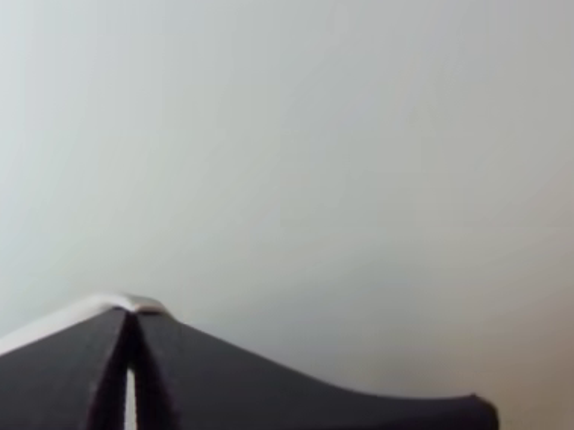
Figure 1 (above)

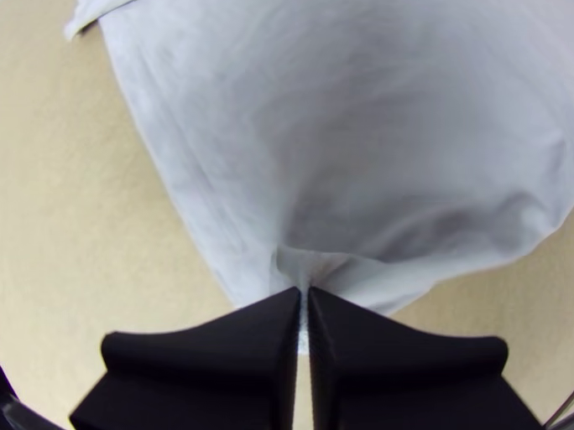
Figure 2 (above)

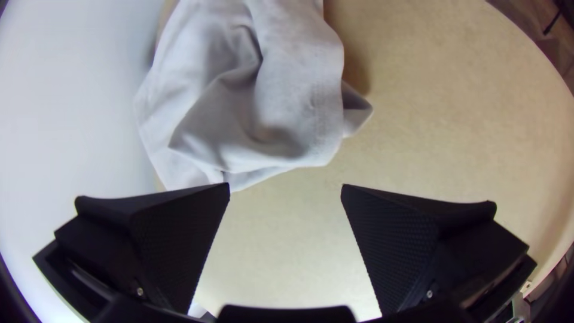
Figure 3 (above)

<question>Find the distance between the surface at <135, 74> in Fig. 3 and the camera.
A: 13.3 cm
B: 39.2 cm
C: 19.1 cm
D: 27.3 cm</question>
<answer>D: 27.3 cm</answer>
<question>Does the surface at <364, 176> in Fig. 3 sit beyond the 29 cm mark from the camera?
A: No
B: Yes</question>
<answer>A: No</answer>
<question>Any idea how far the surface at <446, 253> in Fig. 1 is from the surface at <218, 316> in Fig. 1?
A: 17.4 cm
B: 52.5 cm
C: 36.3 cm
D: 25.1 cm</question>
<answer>D: 25.1 cm</answer>
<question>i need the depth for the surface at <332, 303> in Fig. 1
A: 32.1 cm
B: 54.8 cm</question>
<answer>B: 54.8 cm</answer>
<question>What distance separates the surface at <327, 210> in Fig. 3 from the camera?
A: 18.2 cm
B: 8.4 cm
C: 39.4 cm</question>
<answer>A: 18.2 cm</answer>
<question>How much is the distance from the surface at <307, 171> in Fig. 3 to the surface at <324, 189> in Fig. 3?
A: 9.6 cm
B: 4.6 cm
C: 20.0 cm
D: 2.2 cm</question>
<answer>D: 2.2 cm</answer>
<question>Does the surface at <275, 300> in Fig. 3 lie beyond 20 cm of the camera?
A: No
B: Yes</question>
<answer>B: Yes</answer>
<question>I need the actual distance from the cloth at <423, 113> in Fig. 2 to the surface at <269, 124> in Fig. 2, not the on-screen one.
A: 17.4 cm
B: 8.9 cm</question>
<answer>B: 8.9 cm</answer>
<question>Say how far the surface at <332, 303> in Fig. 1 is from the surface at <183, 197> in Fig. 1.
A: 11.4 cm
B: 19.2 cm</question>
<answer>B: 19.2 cm</answer>
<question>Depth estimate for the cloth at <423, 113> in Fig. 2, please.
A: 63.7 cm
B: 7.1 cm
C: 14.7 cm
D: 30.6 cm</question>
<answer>C: 14.7 cm</answer>
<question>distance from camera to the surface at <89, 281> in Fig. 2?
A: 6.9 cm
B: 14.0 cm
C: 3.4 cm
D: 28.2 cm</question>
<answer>B: 14.0 cm</answer>
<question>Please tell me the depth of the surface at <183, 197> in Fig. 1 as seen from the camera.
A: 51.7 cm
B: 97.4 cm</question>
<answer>A: 51.7 cm</answer>
